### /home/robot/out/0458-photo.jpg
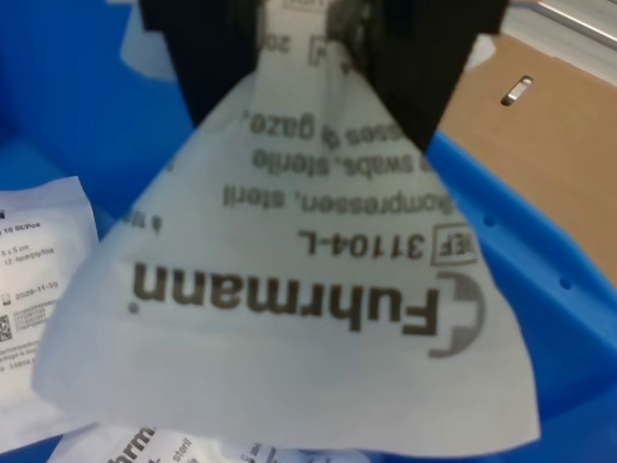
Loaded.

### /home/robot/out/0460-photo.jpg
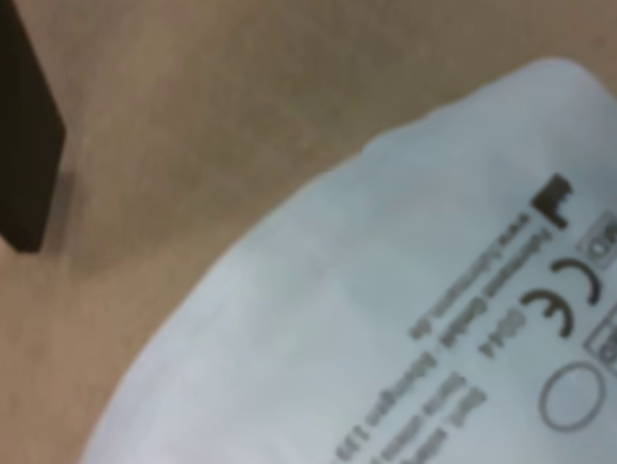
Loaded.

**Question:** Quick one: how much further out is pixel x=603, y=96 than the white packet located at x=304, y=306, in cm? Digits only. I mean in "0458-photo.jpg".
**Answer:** 29.6

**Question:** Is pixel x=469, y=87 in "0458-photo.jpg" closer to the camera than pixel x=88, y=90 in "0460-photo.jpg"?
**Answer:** No

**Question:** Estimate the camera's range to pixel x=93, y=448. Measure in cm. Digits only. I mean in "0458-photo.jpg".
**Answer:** 20.9

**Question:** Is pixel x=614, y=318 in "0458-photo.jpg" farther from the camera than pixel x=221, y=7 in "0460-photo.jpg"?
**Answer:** Yes

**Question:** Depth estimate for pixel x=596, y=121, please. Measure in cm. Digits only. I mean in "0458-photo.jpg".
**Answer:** 38.1

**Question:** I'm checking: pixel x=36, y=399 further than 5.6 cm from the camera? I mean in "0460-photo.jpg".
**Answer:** Yes

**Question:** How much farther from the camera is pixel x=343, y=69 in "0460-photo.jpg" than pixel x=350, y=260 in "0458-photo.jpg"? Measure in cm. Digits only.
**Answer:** 3.7

